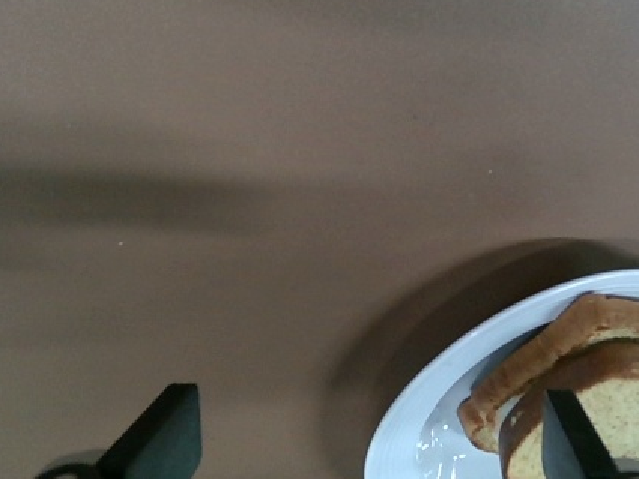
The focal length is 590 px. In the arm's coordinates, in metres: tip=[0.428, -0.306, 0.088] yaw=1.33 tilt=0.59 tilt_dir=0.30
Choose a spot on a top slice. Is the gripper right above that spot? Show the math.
Top slice: at (596, 317)
Going straight down, the gripper lands at: (306, 229)
Error right in the image ≈ 0.118 m
Error up in the image ≈ -0.049 m
Image right, in the arm's axes = (cos(yaw), sin(yaw)) = (cos(1.33), sin(1.33)) = (0.238, 0.971)
Image up, in the arm's axes = (-sin(yaw), cos(yaw)) = (-0.971, 0.238)
Move = error right × image right + error up × image up = 0.118 × (0.238, 0.971) + (-0.049) × (-0.971, 0.238) = (0.076, 0.103) m
New position = tip + move = (0.428, -0.306) + (0.076, 0.103) = (0.504, -0.203) m
Distance to move = √(0.076² + 0.103²) = 0.128 m
Lined up (within 0.02 m)? 0.128 ≥ 0.02, so no
